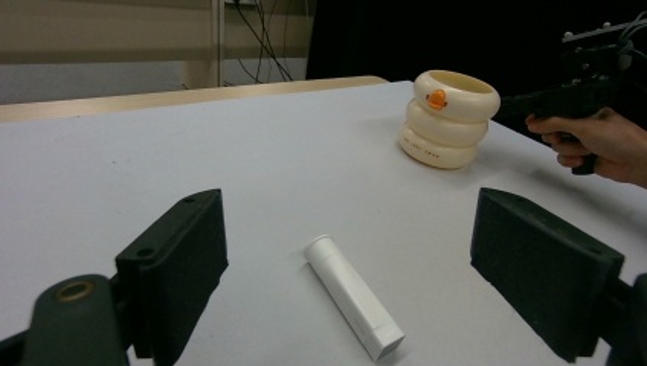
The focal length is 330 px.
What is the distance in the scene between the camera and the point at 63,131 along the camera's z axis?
0.345m

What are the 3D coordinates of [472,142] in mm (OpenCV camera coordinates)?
(181, -48, 397)

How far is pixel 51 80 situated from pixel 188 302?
232.4cm

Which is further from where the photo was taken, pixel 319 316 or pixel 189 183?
pixel 189 183

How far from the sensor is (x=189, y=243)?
0.244 feet

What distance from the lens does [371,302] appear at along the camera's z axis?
21.2 cm

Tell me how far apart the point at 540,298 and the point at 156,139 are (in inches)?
14.92

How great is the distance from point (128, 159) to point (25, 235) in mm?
114

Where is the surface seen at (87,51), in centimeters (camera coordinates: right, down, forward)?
(-99.9, -56.1, 139.7)

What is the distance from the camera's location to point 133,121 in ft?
1.276

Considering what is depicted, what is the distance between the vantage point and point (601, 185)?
461 mm

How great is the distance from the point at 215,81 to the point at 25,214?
1679 millimetres

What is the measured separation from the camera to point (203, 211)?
0.082m

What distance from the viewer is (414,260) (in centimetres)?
28.0

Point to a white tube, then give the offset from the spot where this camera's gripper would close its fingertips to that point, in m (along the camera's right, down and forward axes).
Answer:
(351,296), offset (0.009, 0.068, 0.102)

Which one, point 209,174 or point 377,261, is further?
point 209,174

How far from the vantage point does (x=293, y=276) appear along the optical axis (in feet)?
0.800

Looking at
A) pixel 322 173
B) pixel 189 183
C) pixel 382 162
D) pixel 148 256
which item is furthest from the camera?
pixel 382 162
